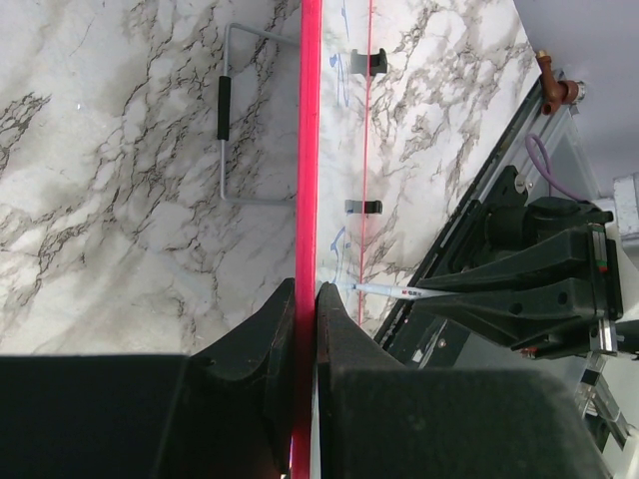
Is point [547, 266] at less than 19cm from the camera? no
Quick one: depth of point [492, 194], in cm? around 56.1cm
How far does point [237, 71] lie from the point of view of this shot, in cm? around 33.9cm
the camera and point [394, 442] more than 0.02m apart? yes
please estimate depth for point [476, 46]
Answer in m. around 0.523m
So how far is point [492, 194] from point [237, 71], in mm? around 397mm
